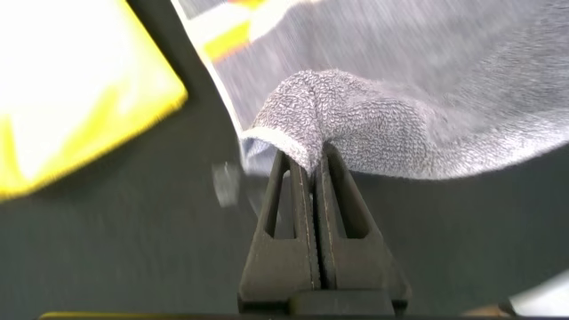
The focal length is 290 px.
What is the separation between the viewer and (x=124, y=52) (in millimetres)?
184

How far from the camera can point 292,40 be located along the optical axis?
23.9 cm

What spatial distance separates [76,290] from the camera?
0.717 feet

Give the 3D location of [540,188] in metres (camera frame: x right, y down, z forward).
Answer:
(0.256, 0.029, 0.279)

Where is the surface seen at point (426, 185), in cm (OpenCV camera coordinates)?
(13.5, 2.4, 26.2)

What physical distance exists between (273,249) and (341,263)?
17 millimetres

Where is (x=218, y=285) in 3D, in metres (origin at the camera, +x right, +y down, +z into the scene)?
(-0.050, 0.104, 0.235)

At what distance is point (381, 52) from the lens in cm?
24.6

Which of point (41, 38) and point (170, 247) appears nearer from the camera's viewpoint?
point (41, 38)

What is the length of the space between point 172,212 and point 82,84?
11.1 cm

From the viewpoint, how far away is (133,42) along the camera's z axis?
7.41 inches

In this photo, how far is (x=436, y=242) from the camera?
0.865 feet

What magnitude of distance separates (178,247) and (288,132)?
16.9 cm

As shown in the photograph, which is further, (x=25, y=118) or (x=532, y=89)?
(x=532, y=89)

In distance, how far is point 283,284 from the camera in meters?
0.066

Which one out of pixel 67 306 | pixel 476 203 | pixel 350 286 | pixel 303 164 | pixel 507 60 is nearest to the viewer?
pixel 350 286

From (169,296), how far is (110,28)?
201mm

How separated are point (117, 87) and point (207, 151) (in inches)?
3.13

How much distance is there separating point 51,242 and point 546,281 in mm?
443

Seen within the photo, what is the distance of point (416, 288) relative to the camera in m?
0.261

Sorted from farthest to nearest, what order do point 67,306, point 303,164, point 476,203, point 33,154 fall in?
point 476,203
point 67,306
point 33,154
point 303,164

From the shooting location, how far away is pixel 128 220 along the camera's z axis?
0.224 meters

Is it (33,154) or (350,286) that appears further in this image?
(33,154)
